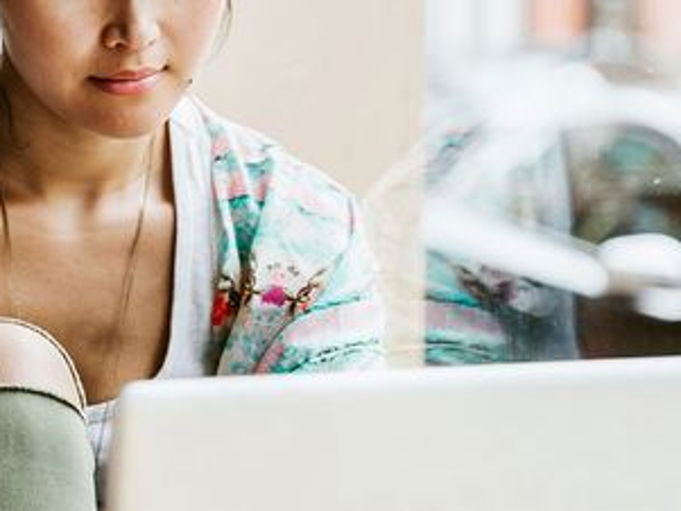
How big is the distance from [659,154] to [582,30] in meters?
0.69

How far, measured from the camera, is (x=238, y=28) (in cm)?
199

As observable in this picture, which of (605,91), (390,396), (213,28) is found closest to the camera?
(390,396)

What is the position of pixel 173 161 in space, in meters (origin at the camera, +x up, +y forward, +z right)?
(0.07, 1.31, -0.12)

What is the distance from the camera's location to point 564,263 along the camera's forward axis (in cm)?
184

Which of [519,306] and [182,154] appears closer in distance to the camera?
[182,154]

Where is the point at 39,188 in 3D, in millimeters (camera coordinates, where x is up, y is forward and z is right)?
(46, 1280, -209)

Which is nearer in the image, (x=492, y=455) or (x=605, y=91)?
(x=492, y=455)

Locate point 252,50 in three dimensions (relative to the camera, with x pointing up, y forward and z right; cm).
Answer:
(22, 200, -10)

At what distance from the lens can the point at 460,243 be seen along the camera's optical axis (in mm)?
1958

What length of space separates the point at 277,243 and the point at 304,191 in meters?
0.06

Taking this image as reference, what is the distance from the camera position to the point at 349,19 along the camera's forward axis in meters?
1.99

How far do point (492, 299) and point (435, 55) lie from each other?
1.36 ft

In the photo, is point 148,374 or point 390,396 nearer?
point 390,396

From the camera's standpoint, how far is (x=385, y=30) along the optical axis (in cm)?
199

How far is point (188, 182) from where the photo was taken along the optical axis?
4.29 feet

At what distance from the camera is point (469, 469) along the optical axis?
799mm

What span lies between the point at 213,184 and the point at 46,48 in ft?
0.66

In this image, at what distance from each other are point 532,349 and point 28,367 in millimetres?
860

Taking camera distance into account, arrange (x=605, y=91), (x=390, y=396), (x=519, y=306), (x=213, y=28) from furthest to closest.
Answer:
(x=605, y=91) → (x=519, y=306) → (x=213, y=28) → (x=390, y=396)

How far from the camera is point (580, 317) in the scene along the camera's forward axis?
1.79 m

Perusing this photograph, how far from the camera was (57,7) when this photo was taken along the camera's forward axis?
1142mm

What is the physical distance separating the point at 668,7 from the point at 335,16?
50cm
